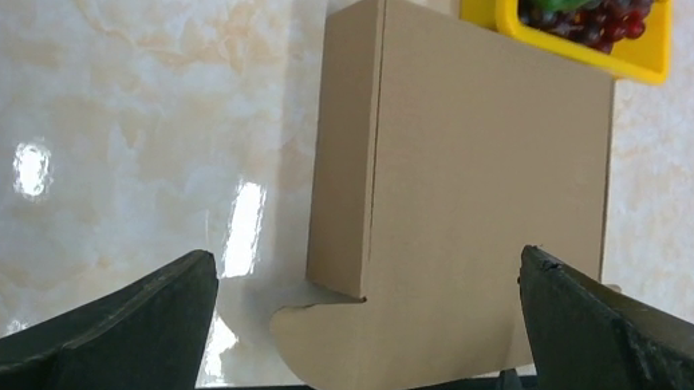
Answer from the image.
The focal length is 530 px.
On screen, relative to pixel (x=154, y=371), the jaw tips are higher.
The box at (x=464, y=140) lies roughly 21.6 centimetres from the fingertips.
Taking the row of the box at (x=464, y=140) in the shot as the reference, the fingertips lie below it.
